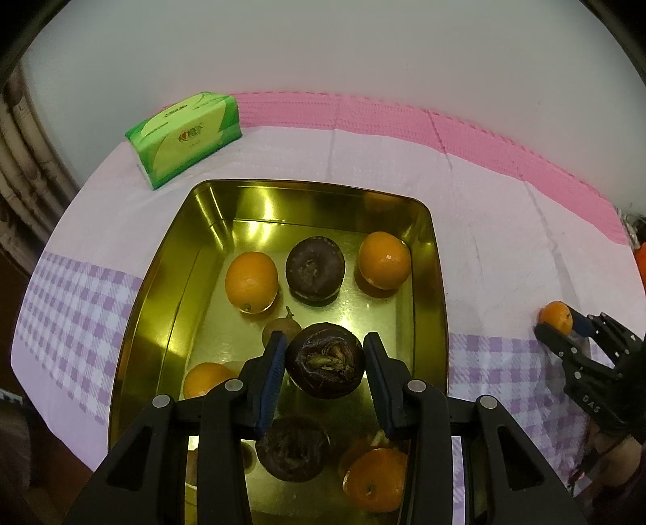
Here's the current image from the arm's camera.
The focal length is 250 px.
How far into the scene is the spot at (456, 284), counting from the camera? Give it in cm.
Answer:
18.4 cm.
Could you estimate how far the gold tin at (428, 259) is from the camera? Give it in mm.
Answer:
148 mm.
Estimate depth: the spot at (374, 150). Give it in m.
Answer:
0.265 m.
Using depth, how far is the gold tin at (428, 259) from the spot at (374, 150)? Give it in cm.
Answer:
18.0 cm.
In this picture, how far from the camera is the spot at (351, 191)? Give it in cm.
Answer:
16.3 cm.
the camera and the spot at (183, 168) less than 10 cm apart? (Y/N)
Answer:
N.
